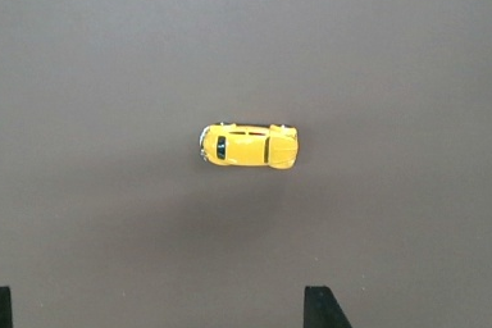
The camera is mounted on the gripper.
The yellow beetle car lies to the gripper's right.
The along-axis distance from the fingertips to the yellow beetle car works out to 38.2 cm.
